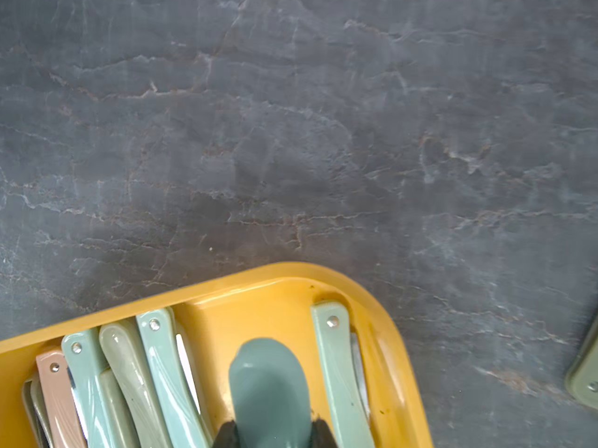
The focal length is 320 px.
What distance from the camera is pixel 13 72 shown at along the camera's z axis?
0.668 feet

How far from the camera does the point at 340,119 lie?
19.7cm

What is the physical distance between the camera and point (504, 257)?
198 millimetres

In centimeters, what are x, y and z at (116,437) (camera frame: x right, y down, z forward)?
(-11.3, 12.3, 18.7)

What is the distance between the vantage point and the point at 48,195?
20.7 centimetres

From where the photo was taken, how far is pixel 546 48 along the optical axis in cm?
19.2

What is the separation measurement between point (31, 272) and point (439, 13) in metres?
0.311

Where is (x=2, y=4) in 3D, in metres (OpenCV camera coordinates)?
(-0.207, -0.142, 0.202)

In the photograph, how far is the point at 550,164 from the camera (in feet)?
0.639

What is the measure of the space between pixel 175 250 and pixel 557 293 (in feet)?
0.773

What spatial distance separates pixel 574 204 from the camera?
196mm

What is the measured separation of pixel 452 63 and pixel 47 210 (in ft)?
0.914

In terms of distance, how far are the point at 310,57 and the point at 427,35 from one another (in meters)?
0.069

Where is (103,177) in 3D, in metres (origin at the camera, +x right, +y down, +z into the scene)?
(-0.134, -0.029, 0.205)

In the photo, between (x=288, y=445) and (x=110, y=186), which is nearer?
(x=288, y=445)

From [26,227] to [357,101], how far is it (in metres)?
0.240

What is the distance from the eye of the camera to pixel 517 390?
0.202 metres

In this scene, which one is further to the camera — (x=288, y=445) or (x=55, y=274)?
(x=55, y=274)

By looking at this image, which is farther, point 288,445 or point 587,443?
point 587,443

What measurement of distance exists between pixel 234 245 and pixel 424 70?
15.4cm

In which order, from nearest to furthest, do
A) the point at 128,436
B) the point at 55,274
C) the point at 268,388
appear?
1. the point at 268,388
2. the point at 128,436
3. the point at 55,274

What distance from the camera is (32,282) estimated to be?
21.0 centimetres

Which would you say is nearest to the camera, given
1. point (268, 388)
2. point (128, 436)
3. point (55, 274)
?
point (268, 388)
